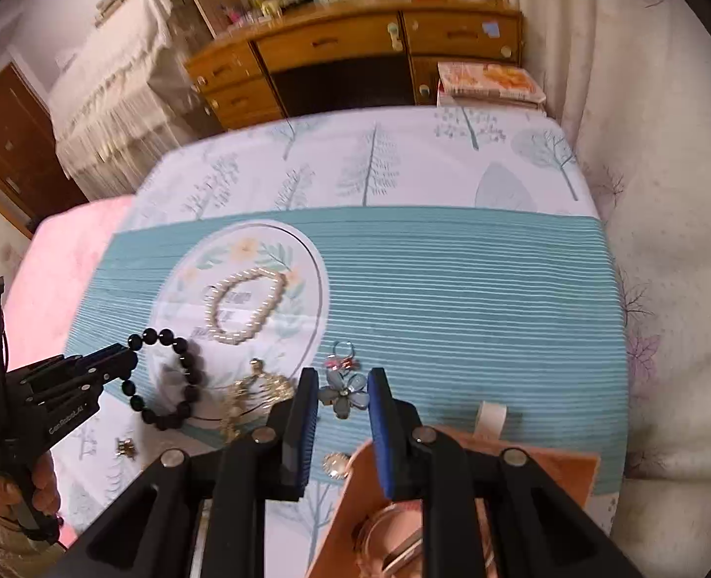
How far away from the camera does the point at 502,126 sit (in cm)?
29.5

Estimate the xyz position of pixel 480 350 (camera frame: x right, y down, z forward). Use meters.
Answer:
(0.086, 0.041, 0.191)

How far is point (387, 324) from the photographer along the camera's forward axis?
0.705 ft

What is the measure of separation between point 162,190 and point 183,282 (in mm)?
231

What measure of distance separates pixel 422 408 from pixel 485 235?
146mm

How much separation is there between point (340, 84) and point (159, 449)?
1.084m

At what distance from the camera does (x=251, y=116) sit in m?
1.027

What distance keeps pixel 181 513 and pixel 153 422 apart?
0.722ft

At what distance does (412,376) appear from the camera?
0.194m

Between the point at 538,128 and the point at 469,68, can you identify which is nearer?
the point at 538,128

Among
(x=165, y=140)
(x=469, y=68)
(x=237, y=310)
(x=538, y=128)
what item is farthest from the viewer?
(x=165, y=140)

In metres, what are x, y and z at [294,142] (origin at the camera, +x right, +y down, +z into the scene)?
(-0.077, -0.191, 0.356)

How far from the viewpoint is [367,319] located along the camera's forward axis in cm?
22.0

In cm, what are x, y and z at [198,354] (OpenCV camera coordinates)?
(-13.9, 5.7, 23.7)

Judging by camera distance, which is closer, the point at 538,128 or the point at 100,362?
the point at 100,362

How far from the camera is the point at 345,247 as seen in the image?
255 millimetres

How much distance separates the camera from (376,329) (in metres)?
0.215

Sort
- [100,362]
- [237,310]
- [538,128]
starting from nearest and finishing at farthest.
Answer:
1. [100,362]
2. [237,310]
3. [538,128]

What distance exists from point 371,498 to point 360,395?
8.4 centimetres

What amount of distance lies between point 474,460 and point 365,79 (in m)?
1.060

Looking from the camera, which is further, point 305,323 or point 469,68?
point 469,68

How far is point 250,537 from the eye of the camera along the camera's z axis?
0.042 metres

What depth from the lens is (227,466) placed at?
0.199ft
